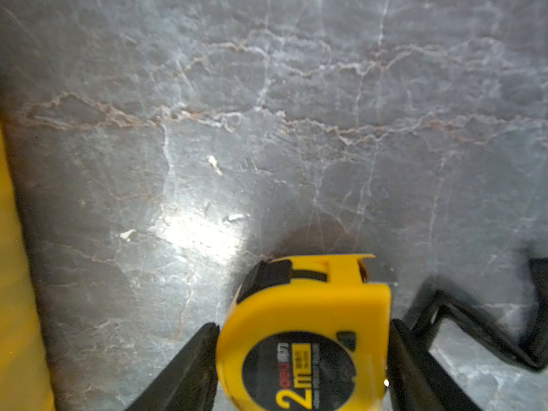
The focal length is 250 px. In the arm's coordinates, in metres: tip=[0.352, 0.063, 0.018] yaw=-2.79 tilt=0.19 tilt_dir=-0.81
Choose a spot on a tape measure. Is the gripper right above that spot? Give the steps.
Tape measure: at (302, 346)
Going straight down, the gripper lands at: (302, 344)
Error right in the picture ≈ 0.000 m
Error up in the picture ≈ 0.016 m
Picture right, in the arm's axes = (cos(yaw), sin(yaw)) = (cos(-2.79), sin(-2.79)) = (-0.939, -0.344)
Picture up, in the arm's axes = (-sin(yaw), cos(yaw)) = (0.344, -0.939)
Move = error right × picture right + error up × picture up = 0.000 × (-0.939, -0.344) + 0.016 × (0.344, -0.939) = (0.006, -0.015) m
Goal = tip + move = (0.352, 0.063) + (0.006, -0.015) = (0.358, 0.048) m
Length of the move = √(0.006² + (-0.015)²) = 0.016 m
Lined up (within 0.02 m)? 0.016 < 0.02, so yes
